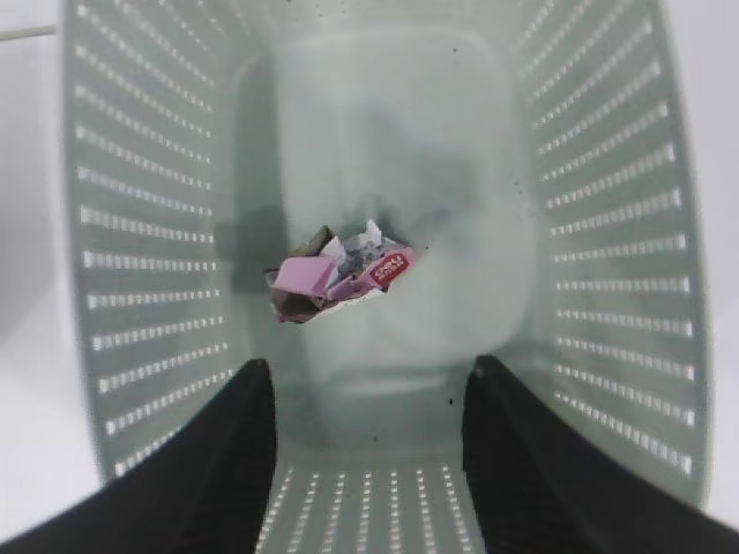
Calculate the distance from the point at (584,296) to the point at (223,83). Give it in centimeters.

16.3 cm

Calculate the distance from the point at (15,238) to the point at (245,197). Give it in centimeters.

9.9 cm

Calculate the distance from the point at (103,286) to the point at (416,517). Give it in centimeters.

12.2 cm

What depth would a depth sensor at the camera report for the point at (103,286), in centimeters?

15.8 cm

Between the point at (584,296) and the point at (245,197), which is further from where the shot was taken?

the point at (245,197)

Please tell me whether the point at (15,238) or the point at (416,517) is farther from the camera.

the point at (15,238)

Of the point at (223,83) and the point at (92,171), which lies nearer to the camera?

the point at (92,171)

